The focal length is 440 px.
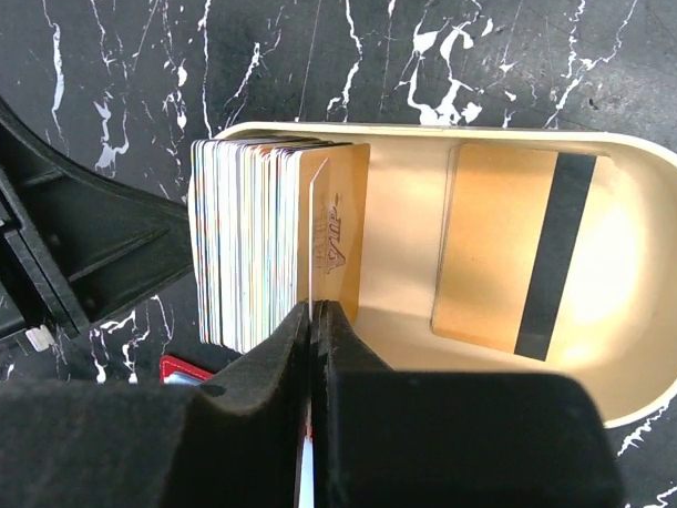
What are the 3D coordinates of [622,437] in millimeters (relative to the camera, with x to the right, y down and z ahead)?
(124, 80, 188)

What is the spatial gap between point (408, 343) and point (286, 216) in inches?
3.77

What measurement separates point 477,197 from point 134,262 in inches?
5.90

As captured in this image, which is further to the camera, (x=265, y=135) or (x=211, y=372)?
(x=211, y=372)

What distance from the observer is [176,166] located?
24.0 centimetres

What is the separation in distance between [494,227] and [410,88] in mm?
67

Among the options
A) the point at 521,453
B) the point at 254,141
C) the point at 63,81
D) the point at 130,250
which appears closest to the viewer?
the point at 521,453

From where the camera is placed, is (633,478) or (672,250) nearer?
(672,250)

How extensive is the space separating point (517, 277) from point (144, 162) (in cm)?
20.7

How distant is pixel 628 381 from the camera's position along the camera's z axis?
6.30 inches

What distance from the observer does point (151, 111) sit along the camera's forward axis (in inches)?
9.32

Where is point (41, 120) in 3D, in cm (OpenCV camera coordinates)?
(-18.7, -8.4, 27.2)

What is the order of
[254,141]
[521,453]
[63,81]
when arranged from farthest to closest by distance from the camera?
[63,81]
[254,141]
[521,453]

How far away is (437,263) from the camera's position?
0.19 m

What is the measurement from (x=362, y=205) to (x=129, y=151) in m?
0.15

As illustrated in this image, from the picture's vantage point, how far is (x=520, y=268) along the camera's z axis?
17.7 cm

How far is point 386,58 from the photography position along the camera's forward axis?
0.596 feet

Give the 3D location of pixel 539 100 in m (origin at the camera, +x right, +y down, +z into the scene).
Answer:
(0.076, -0.058, 0.165)

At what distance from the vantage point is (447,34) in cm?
17.0

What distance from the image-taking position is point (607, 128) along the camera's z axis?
0.520ft

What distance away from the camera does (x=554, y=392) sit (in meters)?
0.03

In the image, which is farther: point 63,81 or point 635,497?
point 63,81

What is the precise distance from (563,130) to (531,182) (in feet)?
0.07
